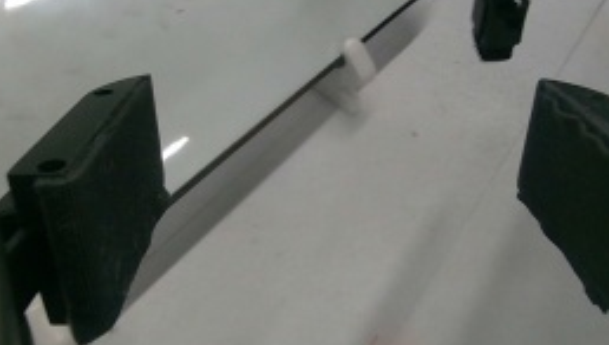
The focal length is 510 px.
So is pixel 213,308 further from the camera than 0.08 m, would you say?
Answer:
yes
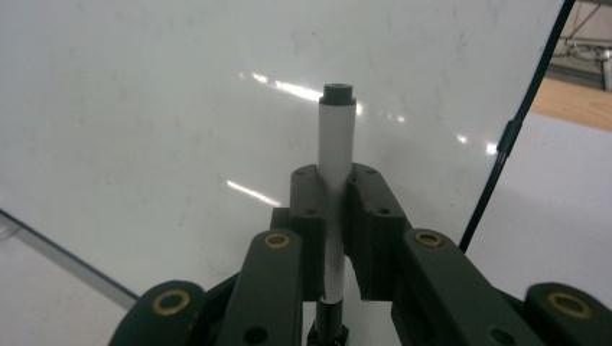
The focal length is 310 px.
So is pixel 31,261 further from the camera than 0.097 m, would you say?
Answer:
yes
